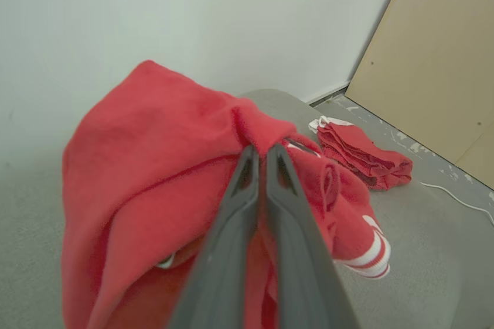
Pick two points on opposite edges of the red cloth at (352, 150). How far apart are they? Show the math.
Actual size: about 17.9 cm
Opposite edges: (318, 129), (405, 183)
Apparent size = sqrt((405 - 318)^2 + (183 - 129)^2) = 102 px
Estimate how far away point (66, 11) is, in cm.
39.9
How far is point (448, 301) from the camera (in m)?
0.364
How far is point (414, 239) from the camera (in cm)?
42.0
